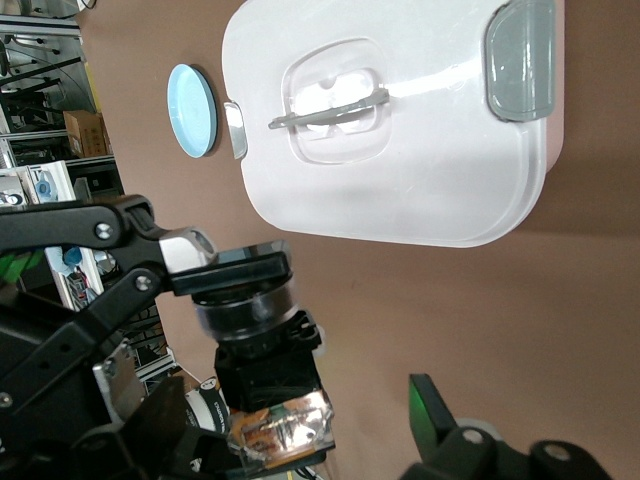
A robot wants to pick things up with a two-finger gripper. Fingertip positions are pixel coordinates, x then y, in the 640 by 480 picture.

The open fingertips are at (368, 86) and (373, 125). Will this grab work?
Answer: No

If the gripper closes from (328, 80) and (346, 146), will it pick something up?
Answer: Yes

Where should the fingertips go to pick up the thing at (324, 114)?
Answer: [[325, 98], [330, 134]]

